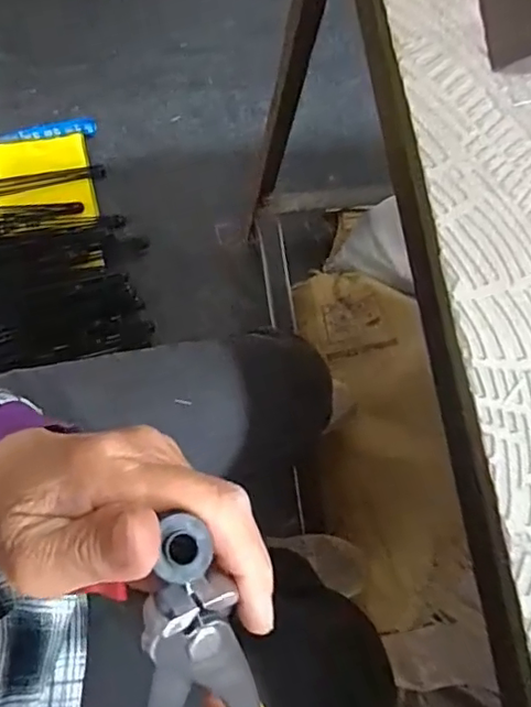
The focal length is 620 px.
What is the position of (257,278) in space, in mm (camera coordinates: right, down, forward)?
(-25, -148, 1176)

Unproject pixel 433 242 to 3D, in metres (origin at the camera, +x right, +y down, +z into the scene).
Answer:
(0.083, -0.058, 0.326)

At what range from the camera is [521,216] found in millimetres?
333

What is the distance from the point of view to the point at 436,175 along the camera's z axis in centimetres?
32.9

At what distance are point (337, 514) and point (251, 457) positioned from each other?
1.831 ft

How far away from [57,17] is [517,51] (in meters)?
1.23

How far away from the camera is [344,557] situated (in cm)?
89.8

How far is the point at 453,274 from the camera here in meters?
0.32

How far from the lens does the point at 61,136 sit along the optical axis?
114.2 centimetres

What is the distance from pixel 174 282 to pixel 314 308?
28.4 cm

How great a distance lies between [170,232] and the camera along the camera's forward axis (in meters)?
1.17

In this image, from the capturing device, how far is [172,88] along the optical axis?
1.23m

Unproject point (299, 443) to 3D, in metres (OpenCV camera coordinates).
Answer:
(0.023, 0.070, 0.508)

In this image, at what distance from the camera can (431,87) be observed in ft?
1.11

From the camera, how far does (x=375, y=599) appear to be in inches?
37.76
